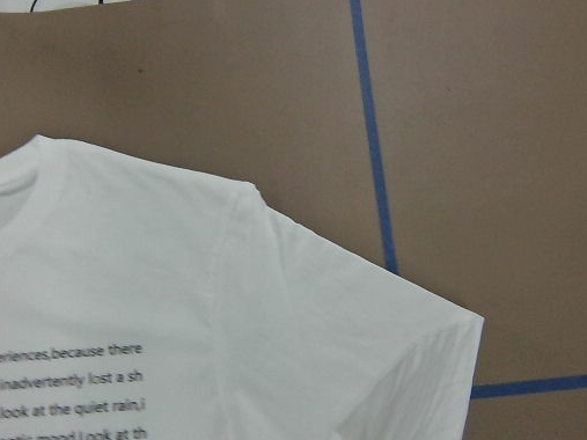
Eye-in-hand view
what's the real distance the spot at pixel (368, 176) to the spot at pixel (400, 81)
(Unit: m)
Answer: 0.098 metres
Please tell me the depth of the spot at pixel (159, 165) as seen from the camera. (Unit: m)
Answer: 0.492 metres
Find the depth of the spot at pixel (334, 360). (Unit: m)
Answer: 0.445 metres
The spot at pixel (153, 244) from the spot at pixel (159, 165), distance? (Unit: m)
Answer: 0.075 metres
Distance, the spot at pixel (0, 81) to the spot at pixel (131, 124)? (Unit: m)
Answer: 0.144 metres
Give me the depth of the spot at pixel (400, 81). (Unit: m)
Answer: 0.498 metres
